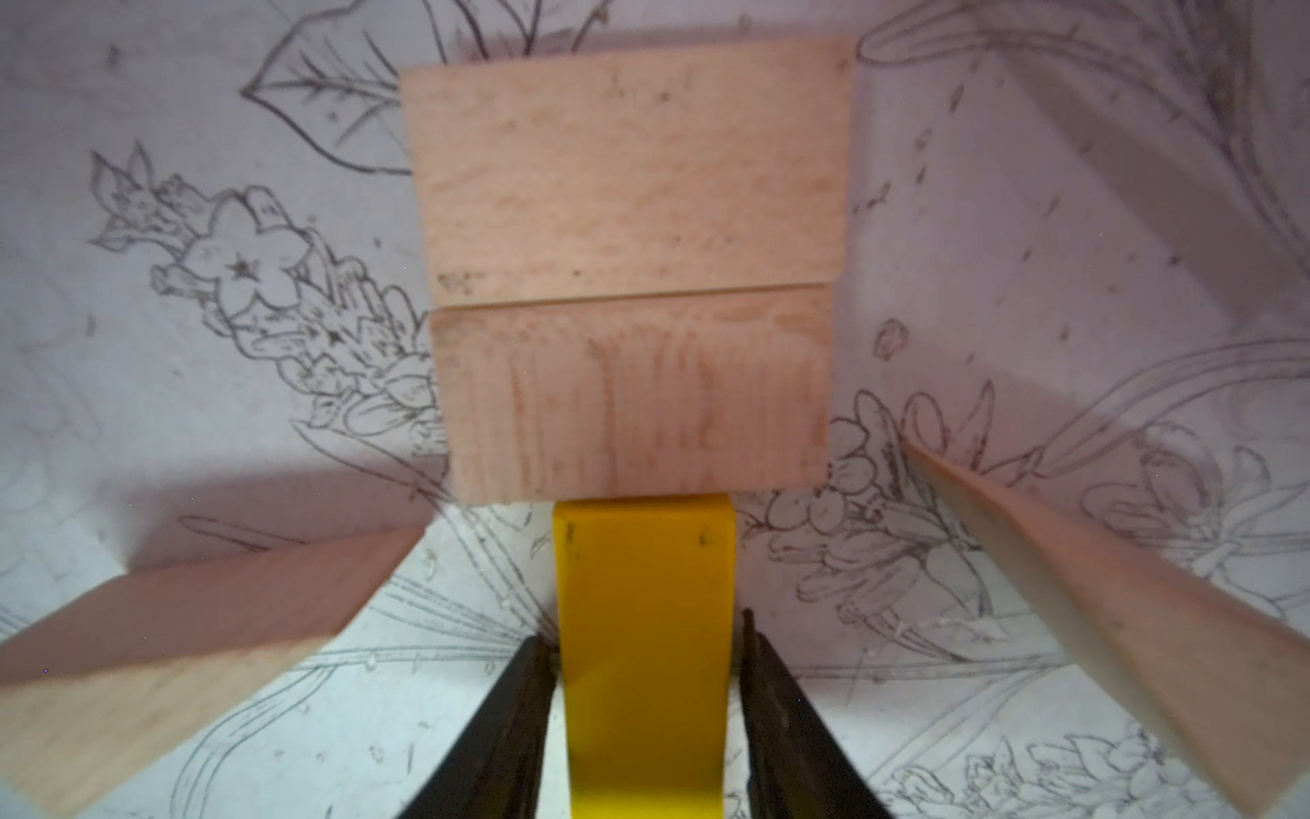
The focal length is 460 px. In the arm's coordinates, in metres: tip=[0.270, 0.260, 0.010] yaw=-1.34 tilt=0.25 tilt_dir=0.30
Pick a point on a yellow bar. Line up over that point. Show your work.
Yellow bar: at (641, 559)
Spot straight below the gripper: (647, 663)
Offset right in the image ≈ -0.001 m
Offset up in the image ≈ 0.029 m
Image right, in the arm's axes = (cos(yaw), sin(yaw)) = (cos(-1.34), sin(-1.34)) = (0.229, -0.973)
Image up, in the arm's axes = (-sin(yaw), cos(yaw)) = (0.973, 0.229)
Move = offset right × image right + offset up × image up = -0.001 × (0.229, -0.973) + 0.029 × (0.973, 0.229) = (0.028, 0.008) m
Target = tip + move = (0.270, 0.260) + (0.028, 0.008) = (0.298, 0.268) m
Length of the move = √(0.028² + 0.008²) = 0.029 m
Lined up before moving (within 0.02 m)? 0.029 ≥ 0.02, so no
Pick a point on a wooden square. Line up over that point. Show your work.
Wooden square: at (632, 269)
Spot straight below the gripper: (647, 663)
Offset right in the image ≈ -0.002 m
Offset up in the image ≈ 0.072 m
Image right, in the arm's axes = (cos(yaw), sin(yaw)) = (cos(-1.34), sin(-1.34)) = (0.229, -0.973)
Image up, in the arm's axes = (-sin(yaw), cos(yaw)) = (0.973, 0.229)
Move = offset right × image right + offset up × image up = -0.002 × (0.229, -0.973) + 0.072 × (0.973, 0.229) = (0.070, 0.018) m
Target = tip + move = (0.270, 0.260) + (0.070, 0.018) = (0.340, 0.278) m
Length of the move = √(0.070² + 0.018²) = 0.072 m
Lined up before moving (within 0.02 m)? 0.072 ≥ 0.02, so no
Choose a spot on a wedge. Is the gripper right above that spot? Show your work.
Wedge: at (183, 637)
Spot straight below the gripper: (647, 663)
Offset right in the image ≈ -0.070 m
Offset up in the image ≈ 0.022 m
Image right, in the arm's axes = (cos(yaw), sin(yaw)) = (cos(-1.34), sin(-1.34)) = (0.229, -0.973)
Image up, in the arm's axes = (-sin(yaw), cos(yaw)) = (0.973, 0.229)
Move = offset right × image right + offset up × image up = -0.070 × (0.229, -0.973) + 0.022 × (0.973, 0.229) = (0.005, 0.073) m
Target = tip + move = (0.270, 0.260) + (0.005, 0.073) = (0.275, 0.333) m
Length of the move = √(0.005² + 0.073²) = 0.073 m
Lined up (within 0.02 m)? 0.073 ≥ 0.02, so no
